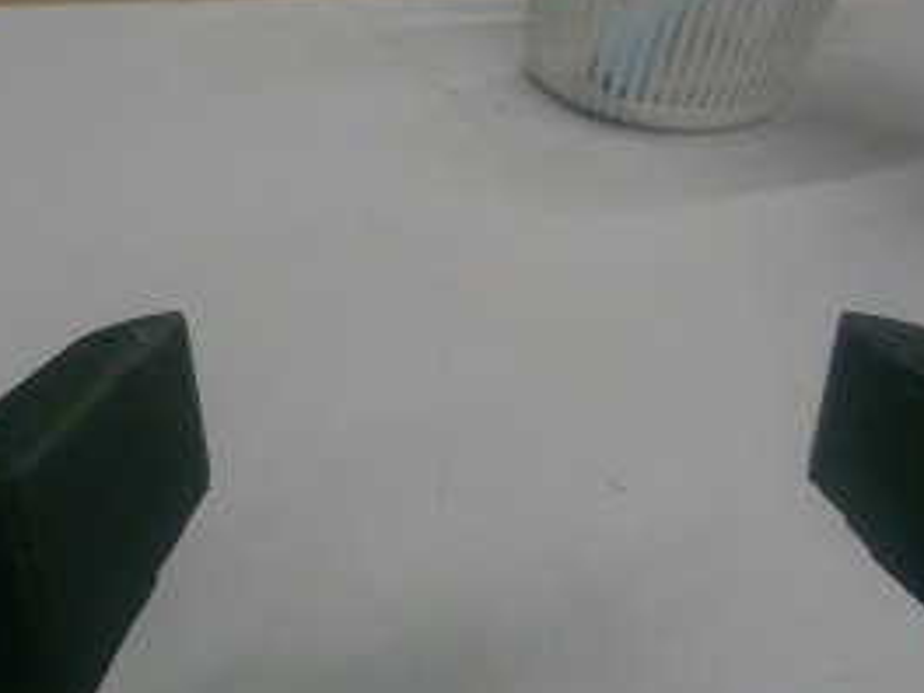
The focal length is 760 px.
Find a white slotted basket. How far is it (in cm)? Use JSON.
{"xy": [677, 57], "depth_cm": 29.9}
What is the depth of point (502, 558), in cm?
16.5
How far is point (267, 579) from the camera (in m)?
0.154
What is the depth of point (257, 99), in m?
0.299
